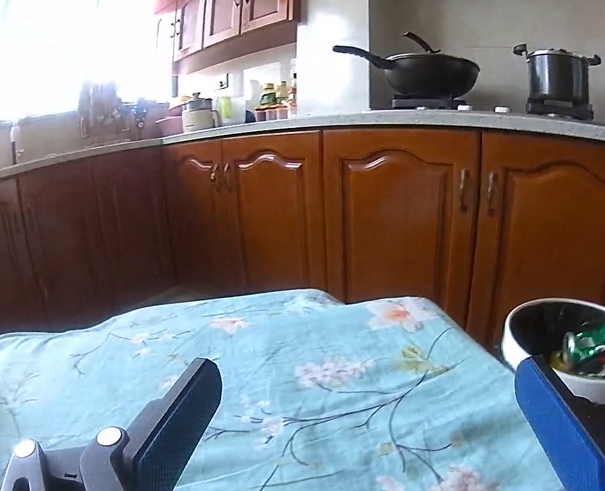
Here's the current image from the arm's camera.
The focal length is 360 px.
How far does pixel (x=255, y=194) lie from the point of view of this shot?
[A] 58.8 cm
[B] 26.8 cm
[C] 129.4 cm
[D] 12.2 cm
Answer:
C
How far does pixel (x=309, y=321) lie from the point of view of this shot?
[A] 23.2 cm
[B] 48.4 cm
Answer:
B
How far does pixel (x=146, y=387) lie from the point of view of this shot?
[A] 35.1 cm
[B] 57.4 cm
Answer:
A
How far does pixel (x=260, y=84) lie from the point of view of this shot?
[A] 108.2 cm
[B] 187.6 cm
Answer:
B
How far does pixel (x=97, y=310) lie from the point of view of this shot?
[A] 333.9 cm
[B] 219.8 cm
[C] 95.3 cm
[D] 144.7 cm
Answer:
D
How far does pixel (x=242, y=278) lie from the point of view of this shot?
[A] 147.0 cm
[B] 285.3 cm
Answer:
A
